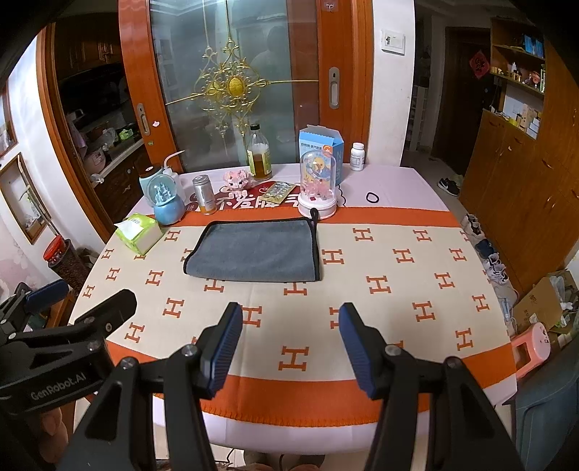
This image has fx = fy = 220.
To make the silver can near (203, 192)'s bounding box enclose the snow globe near (316, 164) as well, do you extend it on the left or right side?
right

Dragging the mouse pointer from the snow globe near (316, 164) to the silver can near (203, 192) in this image, which way would it move, left or right?
left

